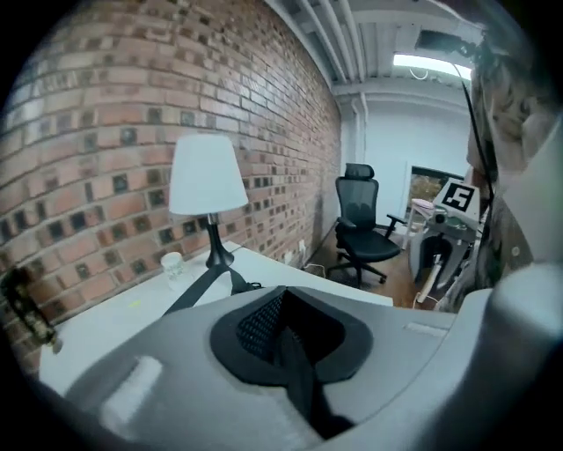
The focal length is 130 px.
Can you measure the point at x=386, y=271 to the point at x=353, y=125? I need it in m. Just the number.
2.7
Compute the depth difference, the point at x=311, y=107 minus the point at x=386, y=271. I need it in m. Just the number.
-0.3
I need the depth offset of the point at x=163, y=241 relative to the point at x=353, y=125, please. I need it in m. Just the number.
-1.8
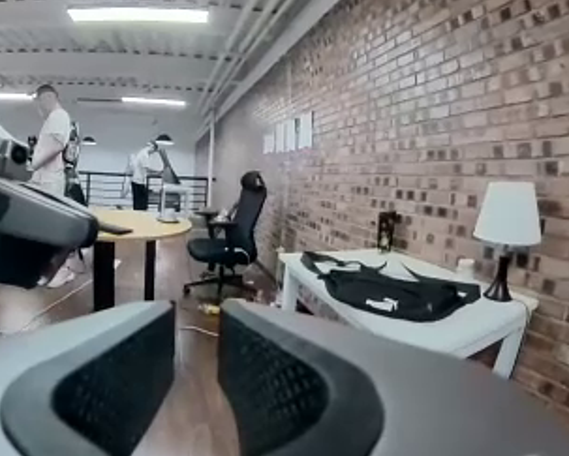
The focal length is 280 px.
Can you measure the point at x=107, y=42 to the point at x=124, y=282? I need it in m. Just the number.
3.6
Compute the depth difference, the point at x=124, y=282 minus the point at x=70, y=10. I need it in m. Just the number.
1.1
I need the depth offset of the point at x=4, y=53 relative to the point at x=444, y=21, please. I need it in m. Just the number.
1.7
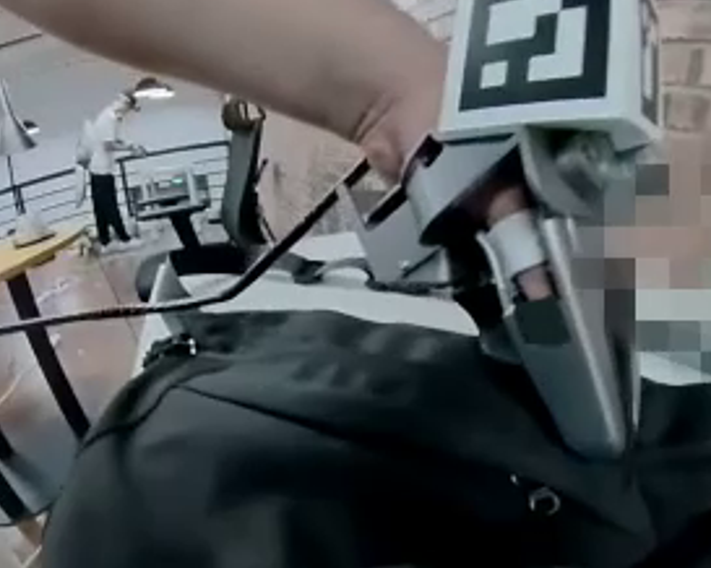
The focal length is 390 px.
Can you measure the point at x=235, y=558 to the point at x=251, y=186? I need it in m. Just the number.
1.7
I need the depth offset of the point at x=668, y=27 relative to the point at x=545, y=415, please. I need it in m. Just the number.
0.2
